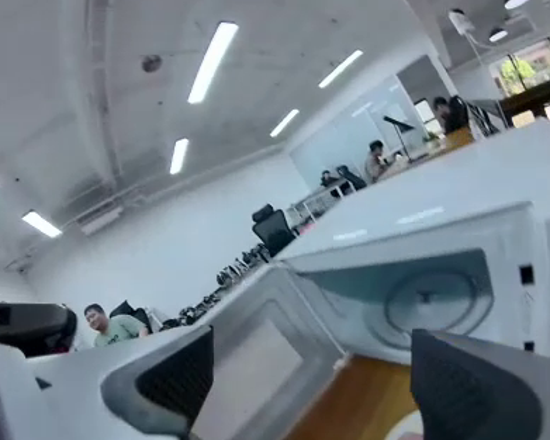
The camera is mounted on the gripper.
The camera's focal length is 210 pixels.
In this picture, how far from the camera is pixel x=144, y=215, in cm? 481.2 centimetres
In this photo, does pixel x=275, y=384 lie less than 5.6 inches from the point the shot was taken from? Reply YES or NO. NO
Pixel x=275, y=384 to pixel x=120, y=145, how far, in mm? 4677 millimetres
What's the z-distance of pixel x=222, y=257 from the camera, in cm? 529.5 centimetres
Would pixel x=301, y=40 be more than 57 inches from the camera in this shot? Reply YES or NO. YES
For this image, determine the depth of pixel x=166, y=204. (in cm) 510.0 centimetres
